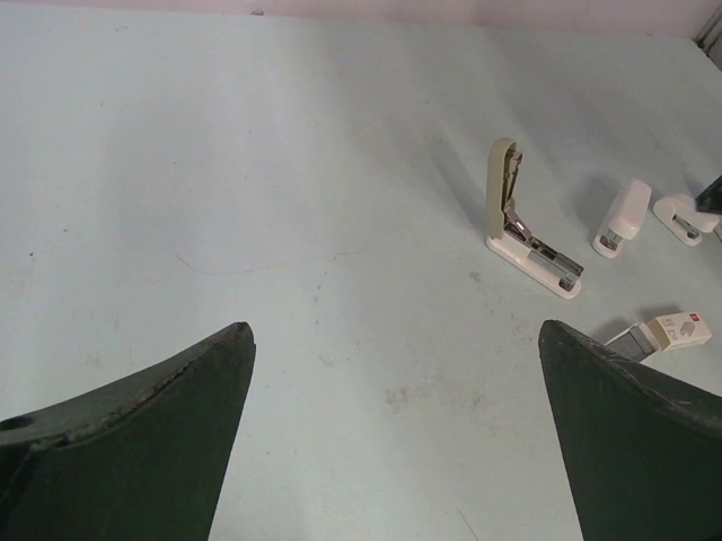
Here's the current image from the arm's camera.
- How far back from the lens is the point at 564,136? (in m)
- 0.610 m
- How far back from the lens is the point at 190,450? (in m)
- 0.106 m
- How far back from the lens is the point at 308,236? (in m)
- 0.468 m
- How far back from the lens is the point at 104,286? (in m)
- 0.414 m
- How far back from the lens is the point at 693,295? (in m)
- 0.494 m
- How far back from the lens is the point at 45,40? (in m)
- 0.567 m
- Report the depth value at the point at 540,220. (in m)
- 0.522 m
